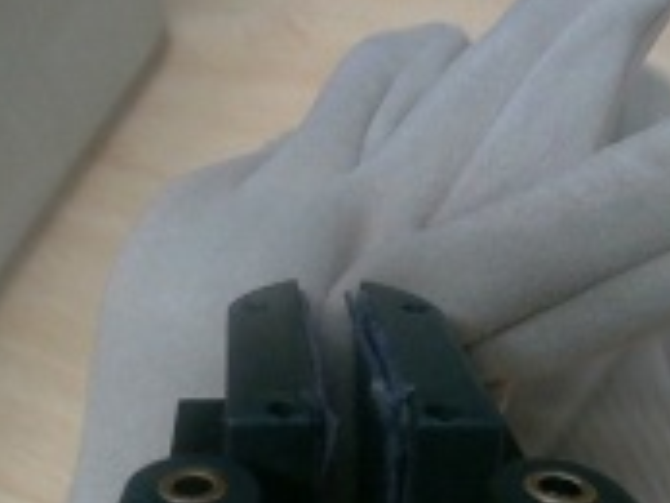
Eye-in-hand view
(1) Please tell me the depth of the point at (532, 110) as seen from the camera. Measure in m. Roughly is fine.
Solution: Approximately 0.14 m.
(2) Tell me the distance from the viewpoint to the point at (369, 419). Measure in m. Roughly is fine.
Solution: About 0.09 m from the camera.
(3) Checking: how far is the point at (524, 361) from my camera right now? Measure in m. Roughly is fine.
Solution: About 0.12 m from the camera.
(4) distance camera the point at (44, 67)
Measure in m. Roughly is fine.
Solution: It's 0.22 m away.
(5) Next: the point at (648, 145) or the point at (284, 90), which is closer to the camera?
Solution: The closer one is the point at (648, 145).
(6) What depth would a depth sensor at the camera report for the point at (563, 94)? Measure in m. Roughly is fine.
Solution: 0.14 m from the camera.
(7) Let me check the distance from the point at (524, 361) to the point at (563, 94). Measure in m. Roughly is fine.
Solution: Around 0.05 m.
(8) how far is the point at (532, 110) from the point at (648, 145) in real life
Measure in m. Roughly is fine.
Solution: Close to 0.03 m.
